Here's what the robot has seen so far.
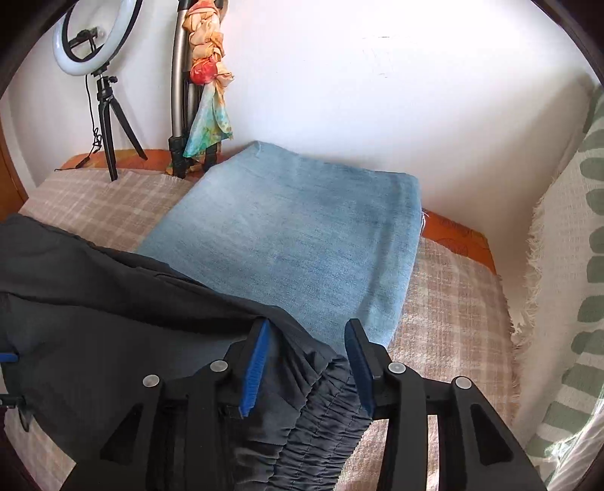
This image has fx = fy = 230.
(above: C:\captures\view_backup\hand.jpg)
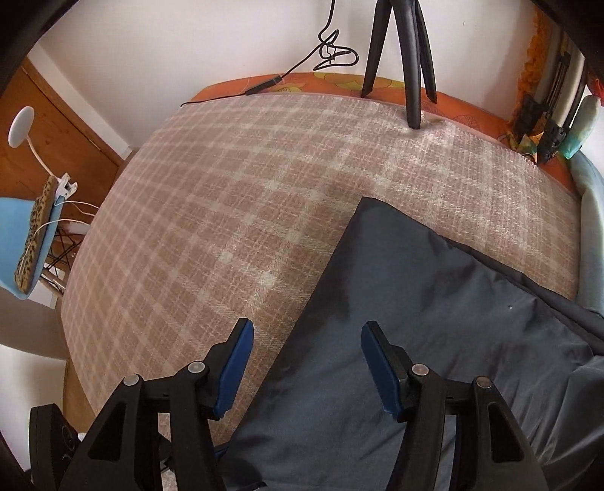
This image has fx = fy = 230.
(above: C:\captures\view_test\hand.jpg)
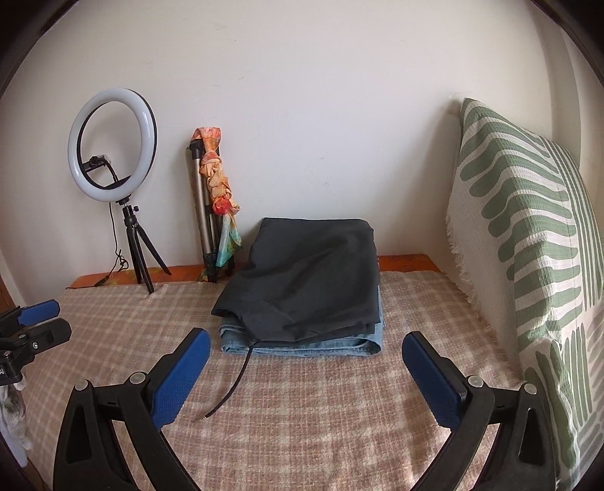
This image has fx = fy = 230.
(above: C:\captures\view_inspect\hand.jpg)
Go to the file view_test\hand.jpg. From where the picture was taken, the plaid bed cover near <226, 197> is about 220 millimetres away.
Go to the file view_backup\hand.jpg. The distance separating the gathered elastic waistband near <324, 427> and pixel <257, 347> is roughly 73 millimetres.
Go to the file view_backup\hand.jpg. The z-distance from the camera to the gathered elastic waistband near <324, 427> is 112 millimetres.
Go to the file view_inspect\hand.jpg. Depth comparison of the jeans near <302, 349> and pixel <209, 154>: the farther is pixel <209, 154>.
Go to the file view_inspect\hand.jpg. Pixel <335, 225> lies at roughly 455 millimetres from the camera.
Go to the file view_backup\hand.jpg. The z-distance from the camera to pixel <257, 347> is 91 millimetres.
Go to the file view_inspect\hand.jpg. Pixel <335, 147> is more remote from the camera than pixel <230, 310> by 125 millimetres.
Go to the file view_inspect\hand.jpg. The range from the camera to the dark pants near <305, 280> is 348 millimetres.
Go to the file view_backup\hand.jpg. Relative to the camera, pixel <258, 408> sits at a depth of 112 millimetres.
